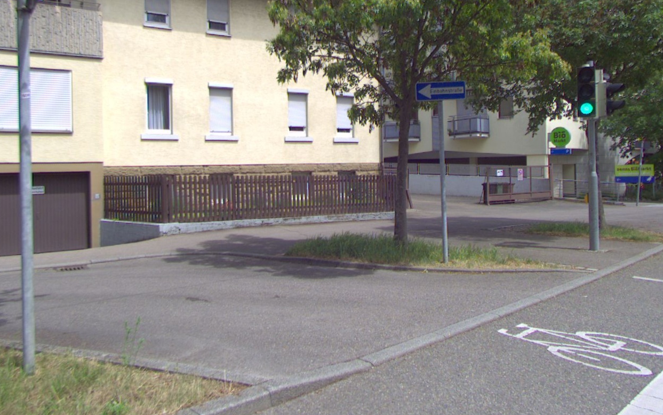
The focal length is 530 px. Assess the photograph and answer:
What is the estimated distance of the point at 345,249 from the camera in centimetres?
906

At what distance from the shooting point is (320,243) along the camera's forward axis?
9.75 metres

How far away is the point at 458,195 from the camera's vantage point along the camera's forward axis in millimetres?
27000

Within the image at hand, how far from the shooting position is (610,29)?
10.8 m

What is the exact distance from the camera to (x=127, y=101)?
14714 mm

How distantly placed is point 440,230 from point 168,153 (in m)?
8.08

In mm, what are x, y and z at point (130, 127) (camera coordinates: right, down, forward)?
(-5748, -2191, 14801)

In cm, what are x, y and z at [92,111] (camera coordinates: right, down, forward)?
(-640, -246, 1377)

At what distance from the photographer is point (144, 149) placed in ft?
49.4

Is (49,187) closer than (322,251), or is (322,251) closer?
(322,251)

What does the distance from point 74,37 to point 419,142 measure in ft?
78.0

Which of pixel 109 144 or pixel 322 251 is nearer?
pixel 322 251

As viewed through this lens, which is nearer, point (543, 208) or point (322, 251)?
point (322, 251)

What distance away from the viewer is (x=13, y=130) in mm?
12791

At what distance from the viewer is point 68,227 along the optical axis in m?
13.8

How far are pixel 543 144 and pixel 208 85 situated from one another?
777 inches

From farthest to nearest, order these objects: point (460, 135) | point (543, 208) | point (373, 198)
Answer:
1. point (460, 135)
2. point (543, 208)
3. point (373, 198)

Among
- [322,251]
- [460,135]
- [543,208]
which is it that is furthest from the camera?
[460,135]

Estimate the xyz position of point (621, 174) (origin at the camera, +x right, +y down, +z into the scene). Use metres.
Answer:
(16.53, -1.85, 30.99)

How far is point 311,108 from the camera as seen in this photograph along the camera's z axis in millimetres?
18065

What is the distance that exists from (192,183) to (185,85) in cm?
404

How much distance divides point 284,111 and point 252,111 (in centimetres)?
115

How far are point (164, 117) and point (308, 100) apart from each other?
4.91 meters
